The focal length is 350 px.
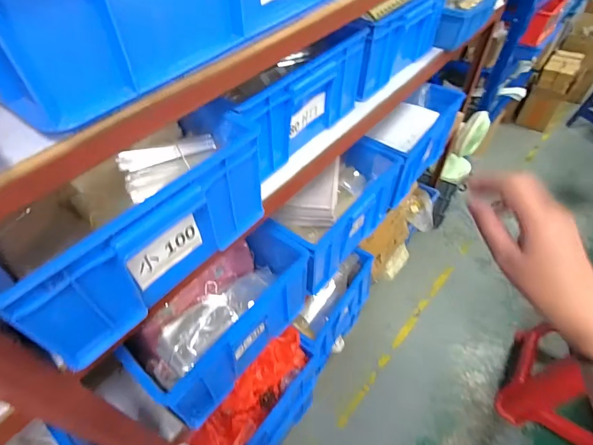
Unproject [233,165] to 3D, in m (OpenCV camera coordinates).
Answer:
(-0.082, -0.073, 0.448)

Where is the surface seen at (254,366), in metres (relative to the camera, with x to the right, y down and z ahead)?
(-0.111, 0.375, 0.912)

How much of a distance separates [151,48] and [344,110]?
474 millimetres

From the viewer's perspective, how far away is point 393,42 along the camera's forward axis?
0.749m

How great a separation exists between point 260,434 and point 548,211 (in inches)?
37.14

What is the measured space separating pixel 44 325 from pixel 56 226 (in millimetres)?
189

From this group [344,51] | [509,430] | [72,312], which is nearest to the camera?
[72,312]

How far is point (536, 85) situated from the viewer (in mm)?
2206

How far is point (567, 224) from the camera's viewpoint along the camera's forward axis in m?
0.293

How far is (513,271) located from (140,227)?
35.5 cm

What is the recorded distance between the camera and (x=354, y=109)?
0.763 metres

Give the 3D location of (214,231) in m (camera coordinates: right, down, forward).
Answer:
(-0.115, 0.012, 0.482)

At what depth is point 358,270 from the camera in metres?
1.276

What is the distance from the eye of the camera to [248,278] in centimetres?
87.2

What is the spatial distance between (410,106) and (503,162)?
1350 mm

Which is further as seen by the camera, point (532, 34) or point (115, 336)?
point (532, 34)

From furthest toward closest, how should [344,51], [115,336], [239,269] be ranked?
[239,269]
[344,51]
[115,336]

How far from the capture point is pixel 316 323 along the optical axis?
117.1 cm

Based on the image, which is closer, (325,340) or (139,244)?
(139,244)

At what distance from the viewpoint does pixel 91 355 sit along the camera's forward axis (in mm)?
408

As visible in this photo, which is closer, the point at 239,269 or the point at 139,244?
the point at 139,244

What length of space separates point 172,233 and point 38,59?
0.728 ft

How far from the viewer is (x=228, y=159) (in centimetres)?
43.4
